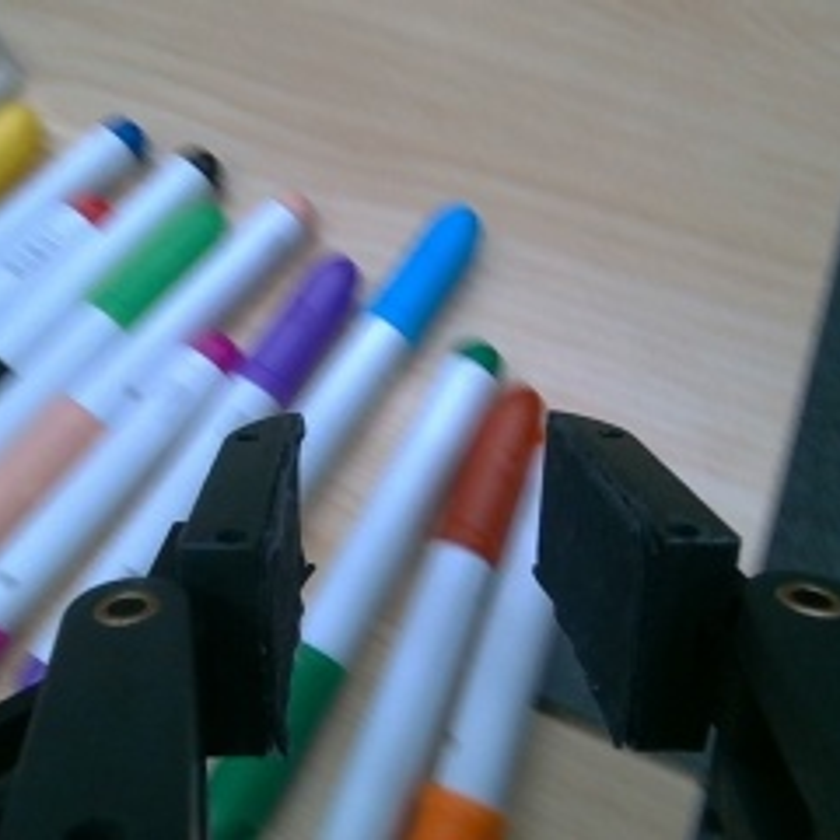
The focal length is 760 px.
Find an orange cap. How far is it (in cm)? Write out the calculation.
Pixel: (498, 463)
Edge pixels: (465, 459), (524, 480)
Size in pixels = √((524 − 465)² + (480 − 459)²) = 63 px
True size ≈ 1.5 cm
Depth = focal length × true size ÷ size in pixels = 760 × 1.5 ÷ 63 = 18.1 cm
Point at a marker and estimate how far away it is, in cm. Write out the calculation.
Pixel: (383, 771)
Edge pixels: (412, 608), (471, 630)
Size in pixels = √((471 − 412)² + (630 − 608)²) = 63 px
True size ≈ 1.4 cm
Depth = focal length × true size ÷ size in pixels = 760 × 1.4 ÷ 63 = 16.9 cm
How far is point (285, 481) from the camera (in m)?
0.087
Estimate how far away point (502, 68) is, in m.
0.261
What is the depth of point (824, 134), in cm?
24.3
